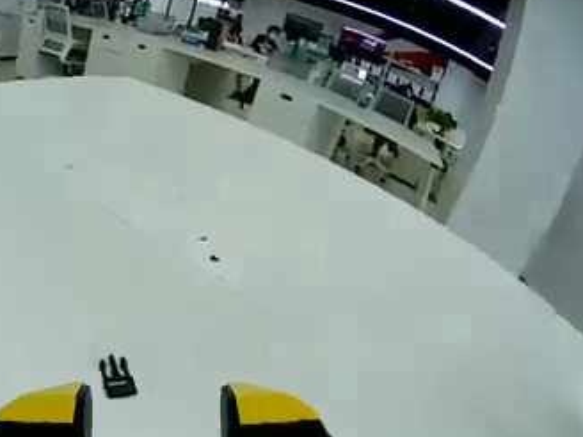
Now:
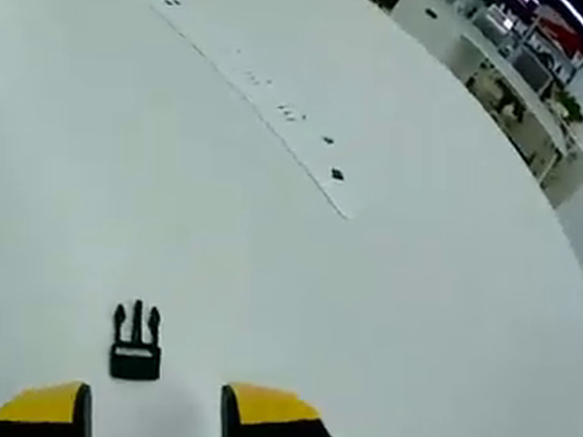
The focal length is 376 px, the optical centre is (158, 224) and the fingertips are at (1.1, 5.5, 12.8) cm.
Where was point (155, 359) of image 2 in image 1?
[131, 386]
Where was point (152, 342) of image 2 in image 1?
[126, 377]
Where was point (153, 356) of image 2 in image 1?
[129, 384]
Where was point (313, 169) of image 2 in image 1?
[199, 262]
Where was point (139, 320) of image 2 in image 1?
[114, 365]
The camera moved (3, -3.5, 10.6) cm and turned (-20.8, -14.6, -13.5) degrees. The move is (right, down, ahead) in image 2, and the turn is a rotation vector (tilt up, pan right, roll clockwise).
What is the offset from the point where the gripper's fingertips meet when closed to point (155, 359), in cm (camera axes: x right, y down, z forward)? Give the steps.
Same point in image 1: (131, 386)
Lens distortion: small
Corrected for the turn = (131, 386) rotated by (20.8, 14.6, 13.5) degrees = (207, 243)
Disparity in y = 243 - 359 = -116 px
Pixels from centre = 243 - 224 = 19 px
Depth = (focal length × move down - pixels from centre × move ahead) / disparity = (376 × (-3.5) - 19 × 10.6) / (-116) = (-1316 - 201.4) / (-116) = -1517.4 / (-116) = 13.1 cm
Right of the camera ≈ -0.1 cm
Down from the camera ≈ 4.9 cm
Offset = (right, down, depth) - fingertips = (-0.1, 4.9, 13.1) - (1.1, 5.5, 12.8) = (-1.2, -0.6, 0.3) cm
Would the fingertips close on that exact spot? yes
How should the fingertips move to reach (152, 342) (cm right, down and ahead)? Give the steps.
Same point in image 1: (126, 377)
Lens distortion: too large to triangulate
Depth by eye ≈ 14.4 cm
Right of the camera ≈ -0.2 cm
Down from the camera ≈ 4.7 cm
Offset = (right, down, depth) - fingertips = (-0.2, 4.7, 14.4) - (1.1, 5.5, 12.8) = (-1.3, -0.8, 1.6) cm
Would the fingertips close on that exact spot? no
